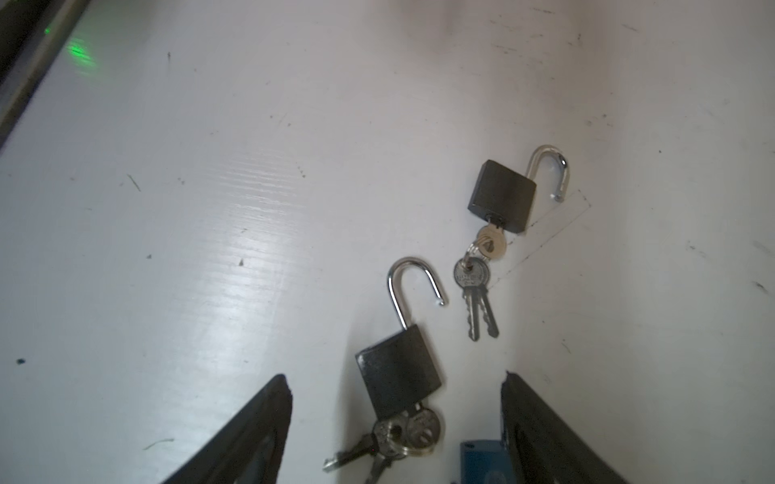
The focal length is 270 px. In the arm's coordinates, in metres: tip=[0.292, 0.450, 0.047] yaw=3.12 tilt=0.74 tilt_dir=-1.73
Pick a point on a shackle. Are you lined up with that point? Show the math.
Shackle: at (410, 261)
Going straight down, the gripper lands at: (386, 374)
Gap right in the picture ≈ 0.013 m
Gap up in the picture ≈ 0.049 m
Picture right, in the arm's axes = (cos(yaw), sin(yaw)) = (cos(3.12), sin(3.12)) = (-1.000, 0.022)
Picture up, in the arm's axes = (-sin(yaw), cos(yaw)) = (-0.022, -1.000)
Move = gap right × picture right + gap up × picture up = 0.013 × (-1.000, 0.022) + 0.049 × (-0.022, -1.000) = (-0.014, -0.049) m
Goal = tip + move = (0.292, 0.450) + (-0.014, -0.049) = (0.278, 0.401) m
Length of the move = √((-0.014)² + (-0.049)²) = 0.051 m
Lined up (within 0.02 m)? 0.051 ≥ 0.02, so no
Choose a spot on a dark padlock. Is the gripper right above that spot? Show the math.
Dark padlock: at (504, 190)
Going straight down, the gripper lands at: (386, 374)
Gap right in the picture ≈ 0.063 m
Gap up in the picture ≈ 0.084 m
Picture right, in the arm's axes = (cos(yaw), sin(yaw)) = (cos(3.12), sin(3.12)) = (-1.000, 0.022)
Picture up, in the arm's axes = (-sin(yaw), cos(yaw)) = (-0.022, -1.000)
Move = gap right × picture right + gap up × picture up = 0.063 × (-1.000, 0.022) + 0.084 × (-0.022, -1.000) = (-0.065, -0.083) m
Goal = tip + move = (0.292, 0.450) + (-0.065, -0.083) = (0.227, 0.367) m
Length of the move = √((-0.065)² + (-0.083)²) = 0.105 m
Lined up (within 0.02 m)? 0.105 ≥ 0.02, so no
